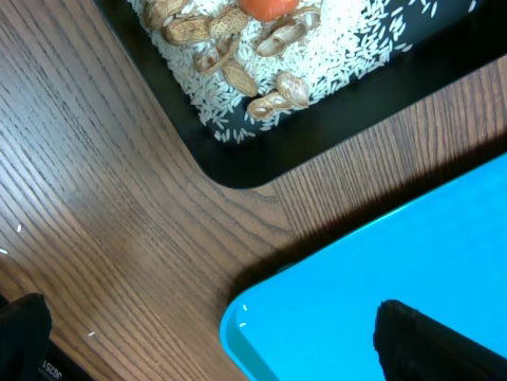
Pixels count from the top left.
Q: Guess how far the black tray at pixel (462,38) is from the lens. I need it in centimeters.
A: 17.3 cm.
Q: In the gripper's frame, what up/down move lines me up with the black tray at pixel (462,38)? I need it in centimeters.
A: Up 6.6 cm.
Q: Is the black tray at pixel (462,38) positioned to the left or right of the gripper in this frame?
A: Right.
